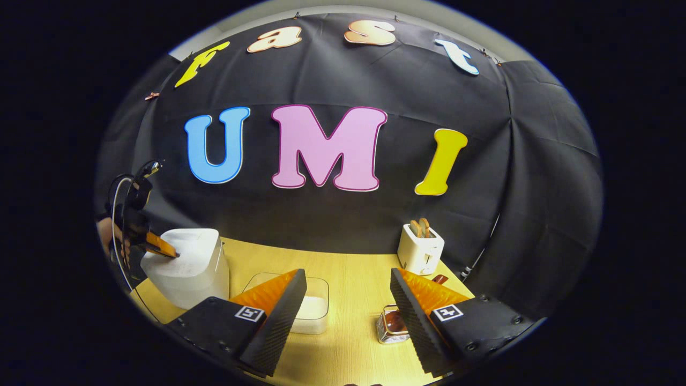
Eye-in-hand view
Identify whichever of pixel 288,74 and pixel 278,309 lies farther from the camera. Use a full sentence. Between pixel 288,74 and pixel 278,309, the one lying at greater depth is pixel 288,74.
If I'm looking through this camera, how far away is pixel 352,292? A rough figure will do. Use a full sentence. By my estimate, pixel 352,292 is 0.48 m from the camera.
Guess how far pixel 372,295 is from the lens. A rough figure will do. Use a full sentence. From the viewpoint of this photo, pixel 372,295 is 0.47 m away.
What's the depth to pixel 268,174? A rough figure will do. Use a full sentence. Pixel 268,174 is at a depth of 0.55 m.
Find the distance between pixel 273,147 and the camera. A rough figure will do. Use a full sentence. Relative to the camera, pixel 273,147 sits at a depth of 0.51 m.
Give me the range from the camera to pixel 358,83. A rough figure will do. Use a full sentence. Pixel 358,83 appears at a camera distance of 0.45 m.
